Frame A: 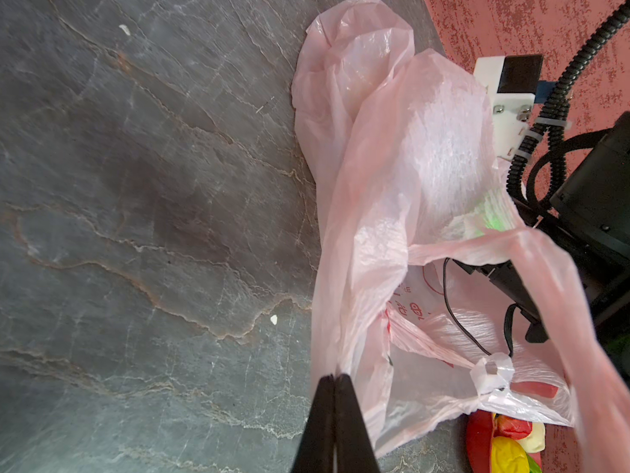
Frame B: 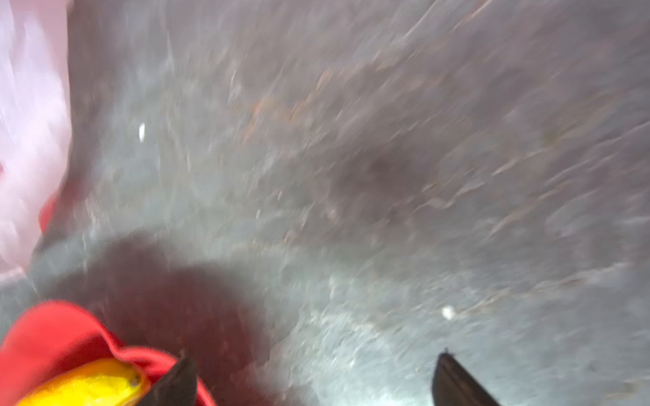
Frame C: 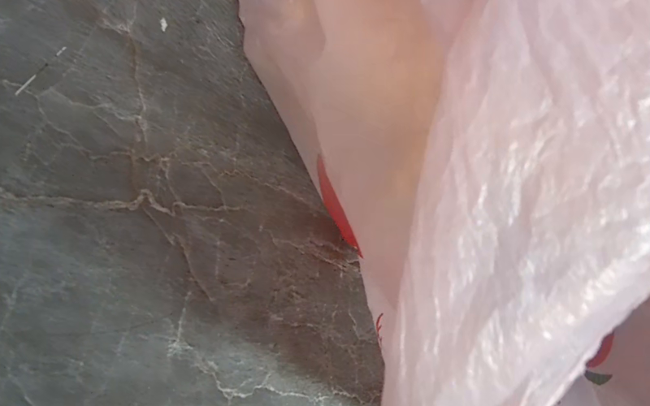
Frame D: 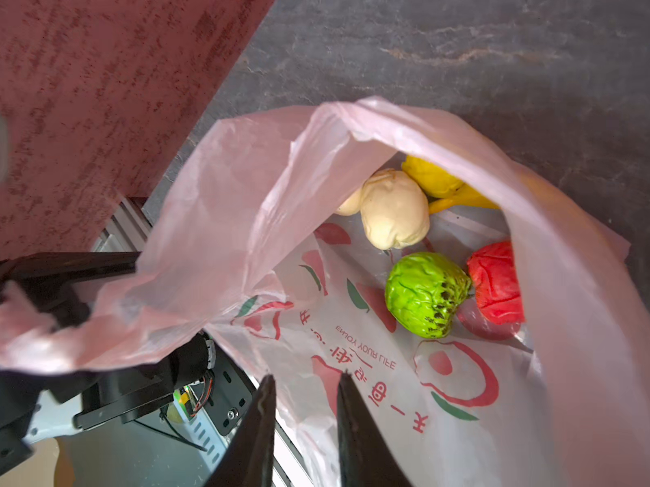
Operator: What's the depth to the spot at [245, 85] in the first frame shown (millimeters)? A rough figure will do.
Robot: around 218mm
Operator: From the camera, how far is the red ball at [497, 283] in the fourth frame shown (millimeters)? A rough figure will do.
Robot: around 232mm
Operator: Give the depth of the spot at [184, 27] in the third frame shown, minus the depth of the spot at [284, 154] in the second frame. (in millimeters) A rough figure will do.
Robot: 66mm
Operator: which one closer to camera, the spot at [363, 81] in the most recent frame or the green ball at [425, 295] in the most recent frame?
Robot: the green ball at [425, 295] in the most recent frame
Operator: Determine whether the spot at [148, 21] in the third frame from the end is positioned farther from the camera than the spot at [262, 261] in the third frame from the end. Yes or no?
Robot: yes
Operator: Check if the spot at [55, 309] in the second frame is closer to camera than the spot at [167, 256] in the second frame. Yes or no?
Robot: yes
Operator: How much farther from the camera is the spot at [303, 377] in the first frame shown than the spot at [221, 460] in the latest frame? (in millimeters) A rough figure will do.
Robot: 165mm
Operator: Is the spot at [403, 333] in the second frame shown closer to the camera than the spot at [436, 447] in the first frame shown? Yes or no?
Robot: yes
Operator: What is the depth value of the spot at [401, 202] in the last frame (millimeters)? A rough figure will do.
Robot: around 259mm
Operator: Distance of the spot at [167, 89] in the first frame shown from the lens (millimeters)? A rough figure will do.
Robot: around 181mm
